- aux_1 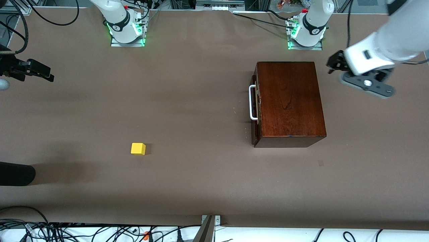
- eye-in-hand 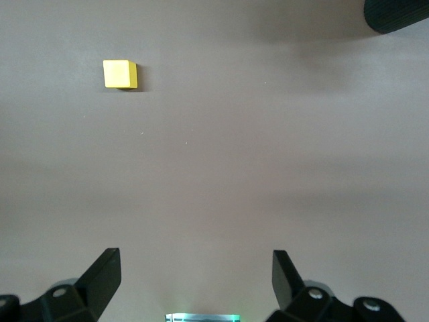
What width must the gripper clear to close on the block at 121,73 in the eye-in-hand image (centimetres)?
6.2
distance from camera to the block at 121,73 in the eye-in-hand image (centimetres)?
48.5
